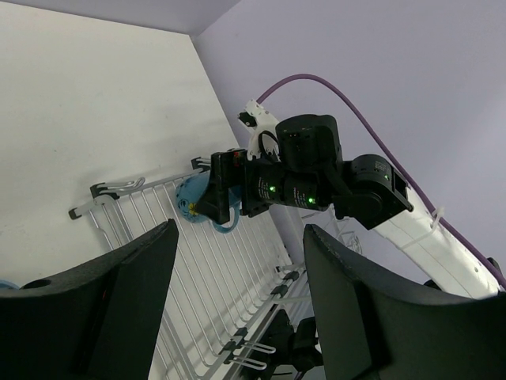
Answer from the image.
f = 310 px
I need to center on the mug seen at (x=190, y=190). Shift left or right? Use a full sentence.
Relative to my fingers, the mug seen at (x=190, y=190) is on my left.
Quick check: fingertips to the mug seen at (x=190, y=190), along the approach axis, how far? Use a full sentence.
The mug seen at (x=190, y=190) lies ahead of the gripper tips, along the gripper axis, by 25.0 cm.
